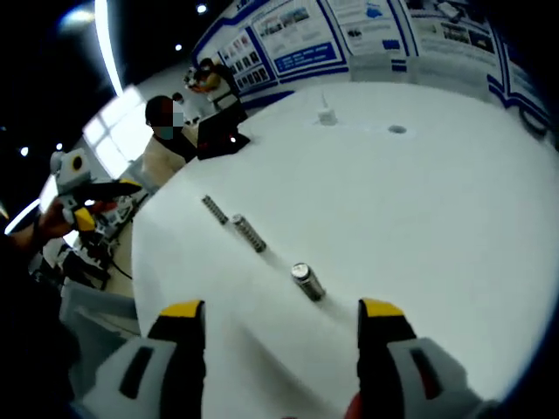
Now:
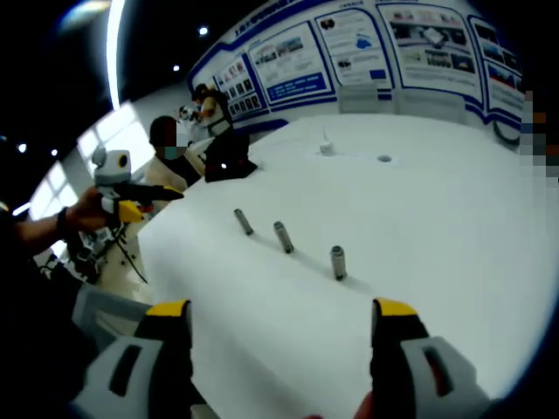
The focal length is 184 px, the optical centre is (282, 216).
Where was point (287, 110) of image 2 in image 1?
[297, 81]
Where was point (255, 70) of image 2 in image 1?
[260, 42]
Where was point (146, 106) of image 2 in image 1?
[151, 87]
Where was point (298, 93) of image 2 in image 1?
[307, 64]
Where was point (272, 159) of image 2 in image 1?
[268, 131]
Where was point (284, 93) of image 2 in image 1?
[292, 64]
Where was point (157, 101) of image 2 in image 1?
[162, 81]
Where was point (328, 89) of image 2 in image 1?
[339, 59]
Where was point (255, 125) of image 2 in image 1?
[264, 97]
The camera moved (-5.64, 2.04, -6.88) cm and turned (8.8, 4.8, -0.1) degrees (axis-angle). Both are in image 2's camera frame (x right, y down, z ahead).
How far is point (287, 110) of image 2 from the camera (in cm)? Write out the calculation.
Same point in image 1: (297, 81)
Lens distortion: too large to triangulate
Depth ≈ 240.6 cm
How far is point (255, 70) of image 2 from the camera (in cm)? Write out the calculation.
Same point in image 1: (260, 42)
Lens distortion: too large to triangulate
Depth ≈ 212.5 cm
